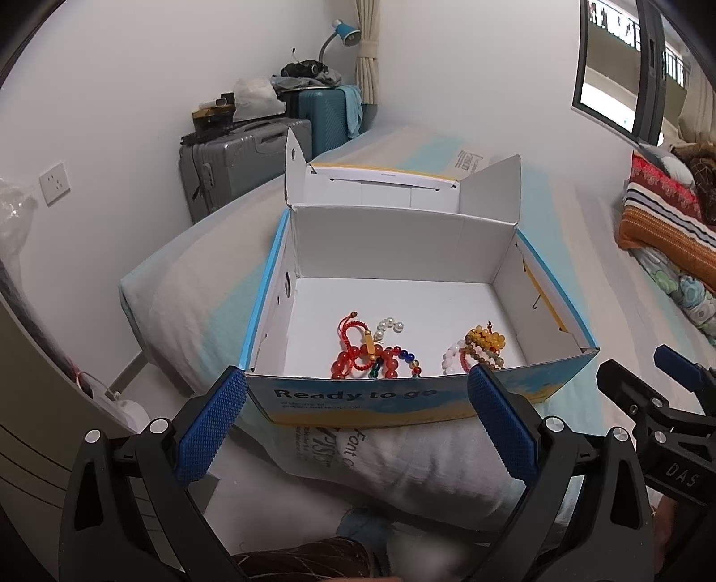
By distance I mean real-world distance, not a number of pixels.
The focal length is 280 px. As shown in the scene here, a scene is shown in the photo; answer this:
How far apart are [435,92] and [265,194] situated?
3.374 feet

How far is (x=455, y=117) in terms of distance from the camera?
106.5cm

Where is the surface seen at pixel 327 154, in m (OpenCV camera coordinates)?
(-0.106, -0.526, 0.940)

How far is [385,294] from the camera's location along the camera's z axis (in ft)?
1.30

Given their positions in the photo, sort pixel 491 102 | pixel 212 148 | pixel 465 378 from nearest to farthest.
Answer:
pixel 465 378, pixel 212 148, pixel 491 102

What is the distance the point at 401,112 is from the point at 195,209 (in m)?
1.07

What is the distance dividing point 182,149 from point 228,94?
23.9 cm

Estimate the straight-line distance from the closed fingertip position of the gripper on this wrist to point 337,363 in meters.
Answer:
0.18

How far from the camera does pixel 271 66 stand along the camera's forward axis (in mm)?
832

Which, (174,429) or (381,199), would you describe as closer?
(174,429)

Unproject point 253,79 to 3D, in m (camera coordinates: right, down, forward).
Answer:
(-0.346, -0.724, 0.667)

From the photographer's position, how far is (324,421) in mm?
243

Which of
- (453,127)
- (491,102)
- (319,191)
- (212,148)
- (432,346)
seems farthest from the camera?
(453,127)

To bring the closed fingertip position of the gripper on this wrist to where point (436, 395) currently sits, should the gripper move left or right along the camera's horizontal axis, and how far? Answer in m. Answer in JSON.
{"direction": "right", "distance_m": 0.067}

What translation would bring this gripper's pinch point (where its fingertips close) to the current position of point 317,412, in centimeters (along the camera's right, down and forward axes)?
(-3.3, 6.8, 9.1)

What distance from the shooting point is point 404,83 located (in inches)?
41.21

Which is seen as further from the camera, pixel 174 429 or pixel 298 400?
pixel 298 400

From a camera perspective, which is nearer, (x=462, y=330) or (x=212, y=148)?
(x=462, y=330)

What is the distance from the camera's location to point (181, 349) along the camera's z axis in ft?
1.15

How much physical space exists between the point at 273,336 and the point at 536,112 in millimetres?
1397

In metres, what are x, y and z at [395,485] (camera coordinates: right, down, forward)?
(0.048, 0.231, 0.272)

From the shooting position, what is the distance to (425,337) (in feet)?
1.14

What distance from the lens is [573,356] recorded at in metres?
0.23

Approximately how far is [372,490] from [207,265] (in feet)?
1.40

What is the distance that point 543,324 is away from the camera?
0.29m

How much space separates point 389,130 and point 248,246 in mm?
1024

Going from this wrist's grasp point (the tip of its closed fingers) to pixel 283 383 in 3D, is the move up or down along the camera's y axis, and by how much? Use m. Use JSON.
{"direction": "down", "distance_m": 0.026}
